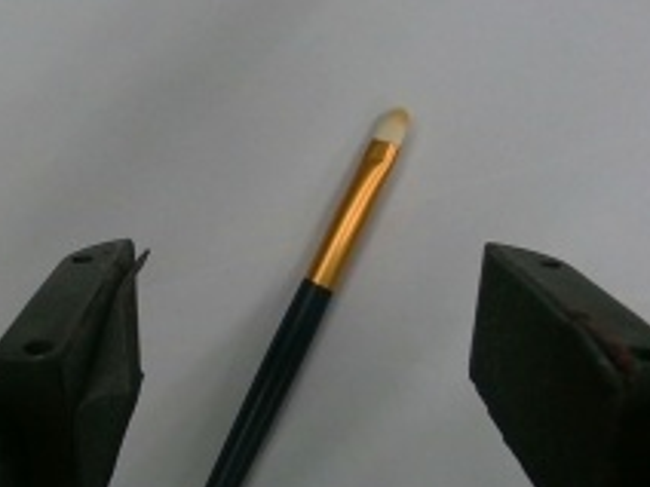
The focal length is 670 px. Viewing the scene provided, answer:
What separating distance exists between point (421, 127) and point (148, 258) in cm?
7.0

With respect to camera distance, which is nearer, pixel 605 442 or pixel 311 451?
pixel 605 442

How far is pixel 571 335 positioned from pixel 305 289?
0.076m

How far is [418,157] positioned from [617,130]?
1.78 inches

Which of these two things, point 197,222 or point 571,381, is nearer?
point 571,381

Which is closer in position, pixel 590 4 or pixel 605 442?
pixel 605 442

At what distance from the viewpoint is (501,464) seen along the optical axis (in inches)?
5.98

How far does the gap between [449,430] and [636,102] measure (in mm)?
86

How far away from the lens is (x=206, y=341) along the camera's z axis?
0.151 meters

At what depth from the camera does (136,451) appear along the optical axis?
0.147m

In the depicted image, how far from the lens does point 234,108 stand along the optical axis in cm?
15.6

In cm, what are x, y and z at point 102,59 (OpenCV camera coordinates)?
(-5.4, -4.4, 15.6)

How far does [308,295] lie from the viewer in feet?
0.478

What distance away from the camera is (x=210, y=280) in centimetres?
15.2

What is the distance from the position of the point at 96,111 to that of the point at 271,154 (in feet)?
0.141

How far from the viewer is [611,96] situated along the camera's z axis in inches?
6.34

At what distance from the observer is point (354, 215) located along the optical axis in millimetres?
149

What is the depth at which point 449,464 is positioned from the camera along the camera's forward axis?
151 millimetres

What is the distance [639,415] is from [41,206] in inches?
5.12

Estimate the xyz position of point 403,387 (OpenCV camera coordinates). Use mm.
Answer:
(17, 33, 152)

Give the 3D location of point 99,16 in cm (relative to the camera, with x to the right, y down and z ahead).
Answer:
(-5.5, -5.5, 15.6)
